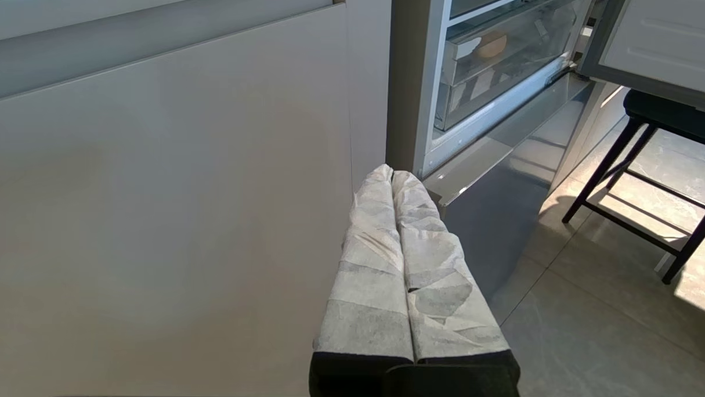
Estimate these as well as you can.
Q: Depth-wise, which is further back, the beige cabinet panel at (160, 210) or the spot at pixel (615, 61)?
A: The spot at pixel (615, 61), I'd say.
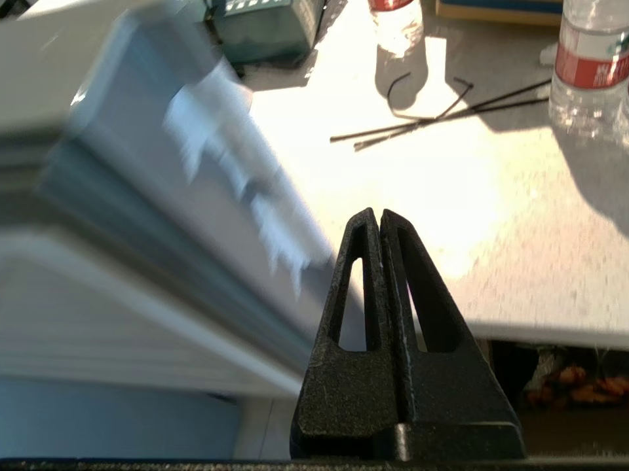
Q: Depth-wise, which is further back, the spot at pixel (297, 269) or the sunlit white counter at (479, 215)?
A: The sunlit white counter at (479, 215), I'd say.
